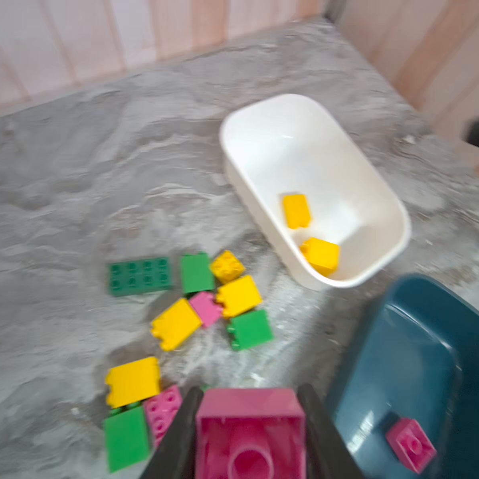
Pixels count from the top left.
- Does the green brick seen at (250,331) measure narrower than 2 centimetres?
1. No
2. Yes
- 1
- The pink lego seen at (410,443) is where the yellow lego seen at (133,380) has to end up. Which way does it move, left or right?
1. left
2. right
- 2
- For the pink lego seen at (410,443), the stationary target, which direction must the green brick seen at (250,331) be moved horizontally in the image?
1. left
2. right
- 2
- Is the green brick seen at (250,331) down or up from the pink lego seen at (410,443) as it appears in the image?
1. up
2. down
- 1
